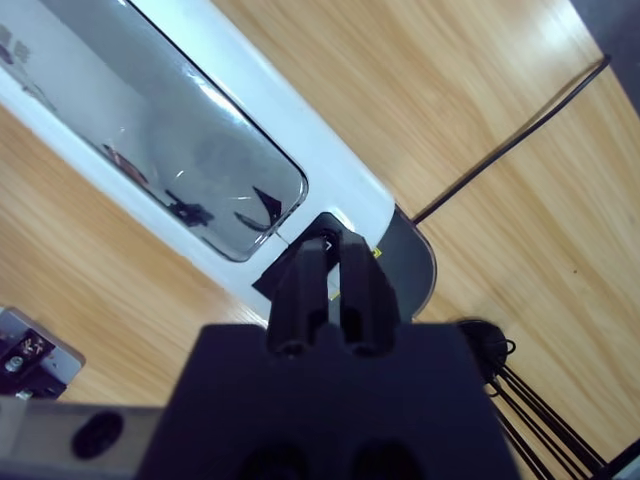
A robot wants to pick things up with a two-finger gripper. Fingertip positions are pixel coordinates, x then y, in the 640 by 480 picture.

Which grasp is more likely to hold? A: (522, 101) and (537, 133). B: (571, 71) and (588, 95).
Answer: B

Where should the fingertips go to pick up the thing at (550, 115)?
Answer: [[568, 79], [580, 98]]

